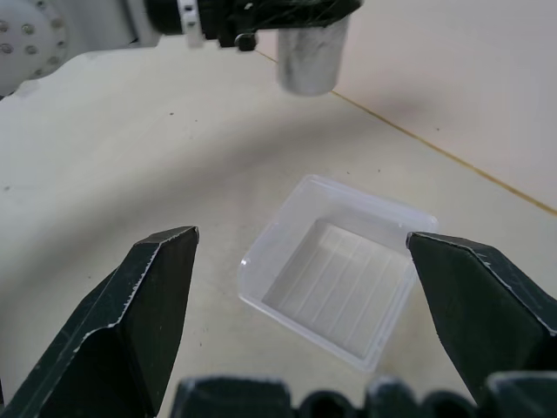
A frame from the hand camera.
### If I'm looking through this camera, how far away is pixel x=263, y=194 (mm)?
299mm

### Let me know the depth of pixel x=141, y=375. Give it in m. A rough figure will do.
0.06m

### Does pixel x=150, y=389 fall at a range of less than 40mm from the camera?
no

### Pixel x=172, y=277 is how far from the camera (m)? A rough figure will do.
0.08m

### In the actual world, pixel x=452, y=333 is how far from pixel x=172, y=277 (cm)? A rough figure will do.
7cm

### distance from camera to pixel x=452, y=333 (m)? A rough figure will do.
0.08m

